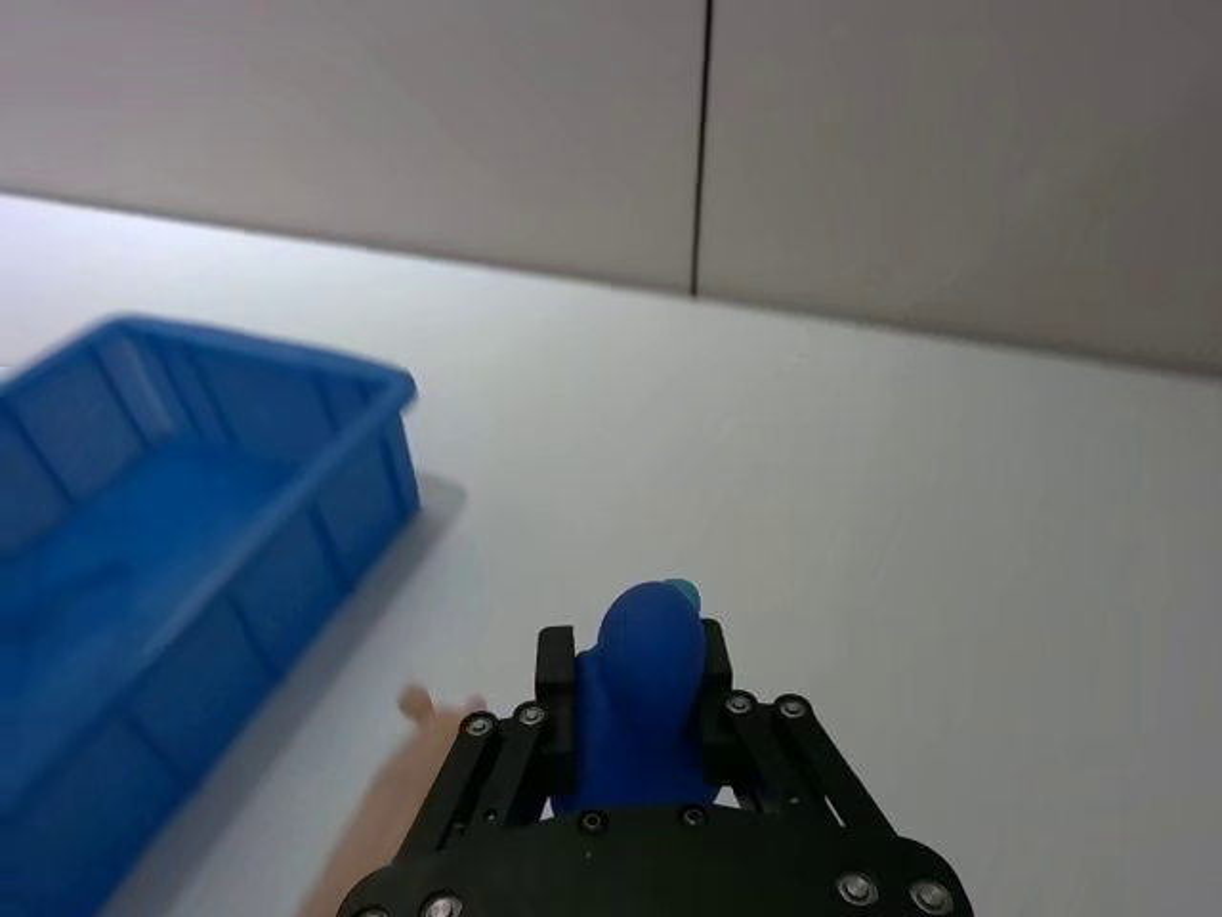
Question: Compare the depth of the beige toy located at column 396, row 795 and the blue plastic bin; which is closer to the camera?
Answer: beige toy

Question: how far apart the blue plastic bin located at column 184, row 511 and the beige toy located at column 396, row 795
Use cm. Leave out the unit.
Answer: 22.3

